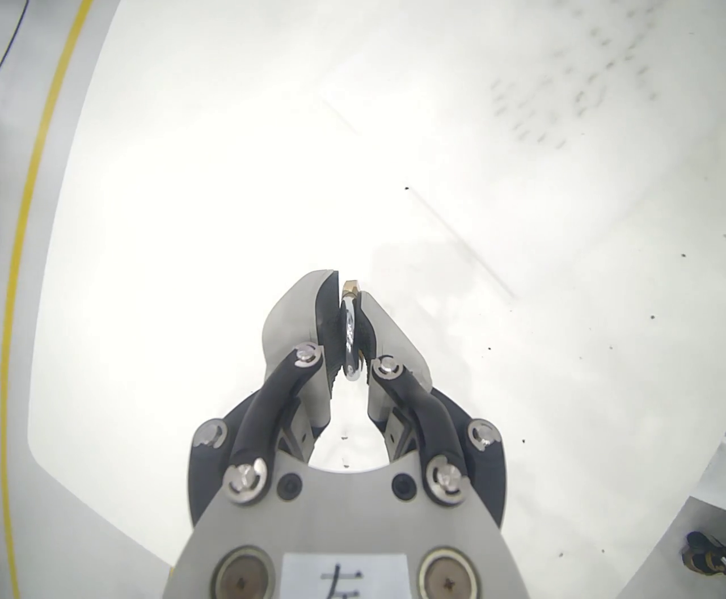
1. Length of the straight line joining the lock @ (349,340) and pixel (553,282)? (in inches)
6.1 in
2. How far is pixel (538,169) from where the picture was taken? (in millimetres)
168 mm
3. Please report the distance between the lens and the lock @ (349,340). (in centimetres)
10.3 cm
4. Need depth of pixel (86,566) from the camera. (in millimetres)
287 mm
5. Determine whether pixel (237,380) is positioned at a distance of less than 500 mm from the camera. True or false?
True
